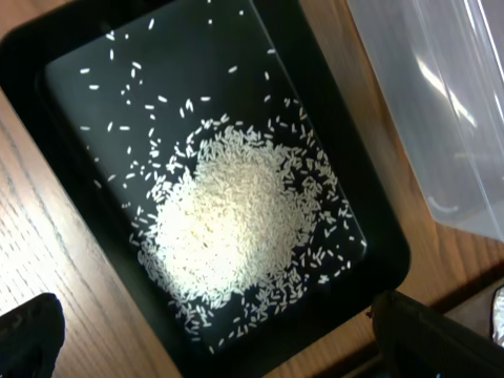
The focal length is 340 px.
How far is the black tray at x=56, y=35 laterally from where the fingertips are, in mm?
left: 98
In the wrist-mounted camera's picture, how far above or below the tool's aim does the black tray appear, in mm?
up: 66
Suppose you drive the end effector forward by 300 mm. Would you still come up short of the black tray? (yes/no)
No.
